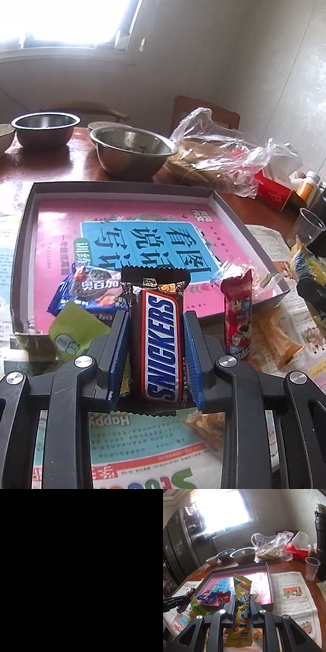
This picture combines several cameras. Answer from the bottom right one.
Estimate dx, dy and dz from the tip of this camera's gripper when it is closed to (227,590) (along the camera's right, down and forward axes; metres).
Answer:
(-0.061, 0.027, 0.152)

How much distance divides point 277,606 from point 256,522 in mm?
1340

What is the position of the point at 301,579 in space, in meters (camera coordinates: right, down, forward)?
(0.219, 0.030, 0.232)

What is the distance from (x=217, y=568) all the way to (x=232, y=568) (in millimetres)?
207

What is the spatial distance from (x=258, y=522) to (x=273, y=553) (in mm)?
1057

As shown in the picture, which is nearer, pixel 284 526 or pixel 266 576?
pixel 266 576

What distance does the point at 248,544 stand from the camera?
4.447 ft

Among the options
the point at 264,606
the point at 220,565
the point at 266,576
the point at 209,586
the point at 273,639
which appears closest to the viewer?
the point at 273,639

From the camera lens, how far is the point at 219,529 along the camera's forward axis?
1.323 m

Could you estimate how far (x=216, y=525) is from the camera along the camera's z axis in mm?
1280

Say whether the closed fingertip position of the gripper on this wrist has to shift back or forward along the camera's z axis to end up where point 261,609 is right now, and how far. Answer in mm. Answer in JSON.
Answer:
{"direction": "back", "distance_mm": 46}

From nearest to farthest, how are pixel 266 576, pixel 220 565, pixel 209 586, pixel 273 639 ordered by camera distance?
pixel 273 639 < pixel 266 576 < pixel 209 586 < pixel 220 565

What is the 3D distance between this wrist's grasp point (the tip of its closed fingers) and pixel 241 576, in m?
0.037

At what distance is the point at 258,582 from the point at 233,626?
0.216 metres

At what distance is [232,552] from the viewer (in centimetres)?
59.8

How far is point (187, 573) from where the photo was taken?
108.2 cm

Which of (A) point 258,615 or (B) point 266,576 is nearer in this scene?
(A) point 258,615

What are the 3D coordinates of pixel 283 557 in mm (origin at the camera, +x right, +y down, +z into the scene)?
(208, -74, 370)

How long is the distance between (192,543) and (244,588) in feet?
3.710

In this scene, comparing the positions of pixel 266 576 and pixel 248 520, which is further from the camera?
pixel 248 520

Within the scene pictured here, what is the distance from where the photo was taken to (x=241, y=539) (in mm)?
1329

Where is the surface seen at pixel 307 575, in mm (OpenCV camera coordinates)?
(244, 11, 224)

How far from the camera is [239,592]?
0.353 ft

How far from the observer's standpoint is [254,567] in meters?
0.364

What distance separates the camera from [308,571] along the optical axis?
212 mm

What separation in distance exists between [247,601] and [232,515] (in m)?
1.553

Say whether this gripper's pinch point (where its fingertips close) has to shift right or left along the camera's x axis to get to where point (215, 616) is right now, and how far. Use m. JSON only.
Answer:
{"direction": "left", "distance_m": 0.028}
